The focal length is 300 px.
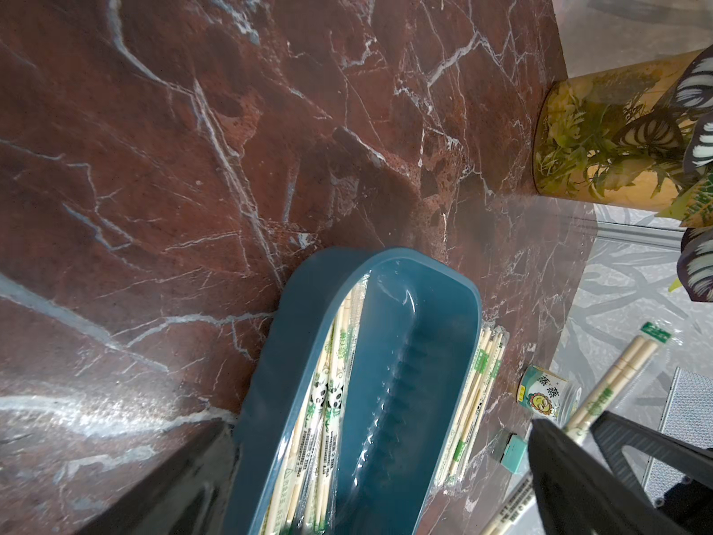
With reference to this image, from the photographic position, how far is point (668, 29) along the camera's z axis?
32.3 centimetres

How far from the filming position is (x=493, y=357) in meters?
0.417

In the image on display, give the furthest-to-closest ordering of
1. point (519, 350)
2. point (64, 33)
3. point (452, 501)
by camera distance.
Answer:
1. point (519, 350)
2. point (452, 501)
3. point (64, 33)

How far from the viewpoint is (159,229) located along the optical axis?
5.74 inches

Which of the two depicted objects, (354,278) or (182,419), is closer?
(354,278)

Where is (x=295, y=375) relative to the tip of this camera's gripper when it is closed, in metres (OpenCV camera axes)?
(-0.035, -0.004, 0.045)

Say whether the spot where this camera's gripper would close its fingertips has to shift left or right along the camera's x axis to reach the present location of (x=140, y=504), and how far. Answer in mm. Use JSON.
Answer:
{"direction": "left", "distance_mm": 54}

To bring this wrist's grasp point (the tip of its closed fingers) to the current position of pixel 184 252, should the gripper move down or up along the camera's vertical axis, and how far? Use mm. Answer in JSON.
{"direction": "up", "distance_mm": 57}

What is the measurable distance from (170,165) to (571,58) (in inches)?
19.54

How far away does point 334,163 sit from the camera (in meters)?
0.196

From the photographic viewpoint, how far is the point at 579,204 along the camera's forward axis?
55.9 cm

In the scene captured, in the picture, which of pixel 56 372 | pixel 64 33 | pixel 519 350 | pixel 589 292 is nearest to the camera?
pixel 64 33

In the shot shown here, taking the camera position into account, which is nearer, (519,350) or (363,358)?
(363,358)

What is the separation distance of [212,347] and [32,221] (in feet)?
0.288

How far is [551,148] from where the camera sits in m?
0.360

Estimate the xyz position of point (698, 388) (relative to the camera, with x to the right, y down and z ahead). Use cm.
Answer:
(63.4, 20.9, 50.7)

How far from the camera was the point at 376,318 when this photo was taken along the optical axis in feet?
0.819

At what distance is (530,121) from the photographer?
352 mm

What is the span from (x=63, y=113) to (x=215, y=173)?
0.053m

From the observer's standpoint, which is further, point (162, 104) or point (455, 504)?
point (455, 504)

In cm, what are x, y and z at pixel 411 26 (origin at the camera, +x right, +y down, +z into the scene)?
(3.9, -16.0, 20.9)

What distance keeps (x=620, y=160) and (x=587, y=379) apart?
0.572 m

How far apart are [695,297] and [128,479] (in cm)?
43.3

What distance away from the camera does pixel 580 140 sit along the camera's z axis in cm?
33.5

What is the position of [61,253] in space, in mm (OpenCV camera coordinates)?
(-117, -5, 128)

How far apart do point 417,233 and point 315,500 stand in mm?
217

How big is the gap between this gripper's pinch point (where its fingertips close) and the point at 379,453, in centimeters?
20.7
